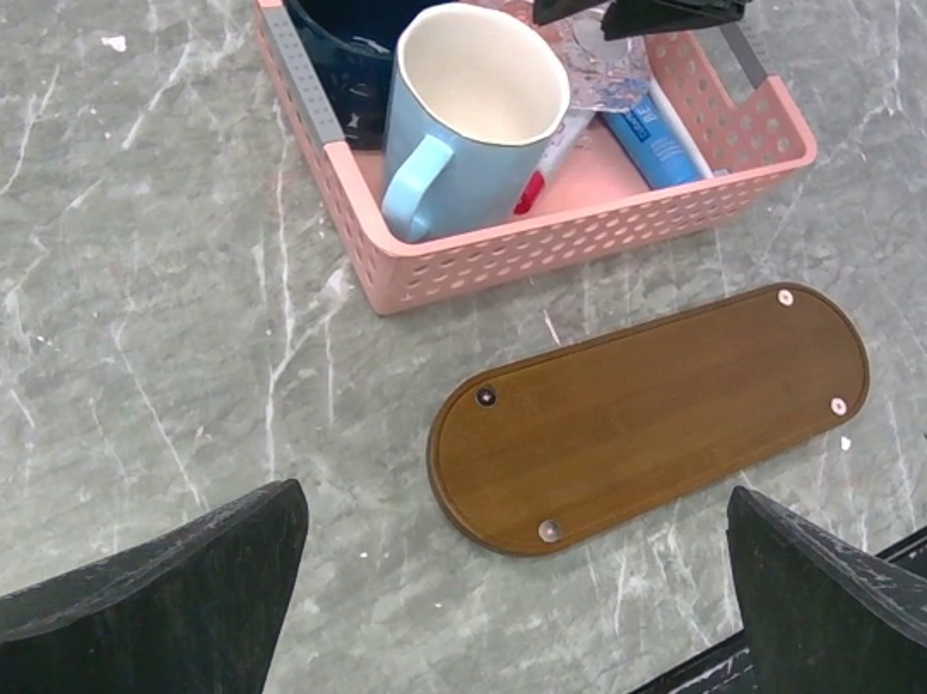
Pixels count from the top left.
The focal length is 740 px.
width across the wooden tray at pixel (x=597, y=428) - 0.101 meters
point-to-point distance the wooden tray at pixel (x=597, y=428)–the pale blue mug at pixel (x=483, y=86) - 0.184 meters
